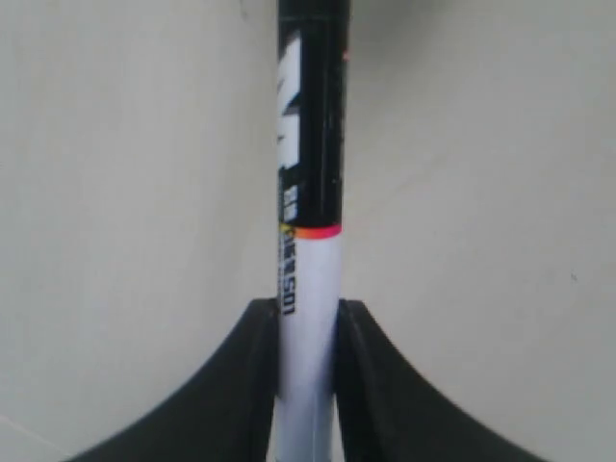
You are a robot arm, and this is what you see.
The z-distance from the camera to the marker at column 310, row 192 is 3.6in.
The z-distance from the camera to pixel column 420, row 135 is 6.8in.
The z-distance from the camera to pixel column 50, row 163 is 8.8in.
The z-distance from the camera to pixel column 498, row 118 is 6.4in.
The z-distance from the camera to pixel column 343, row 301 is 4.5in.
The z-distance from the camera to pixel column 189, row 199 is 8.4in.
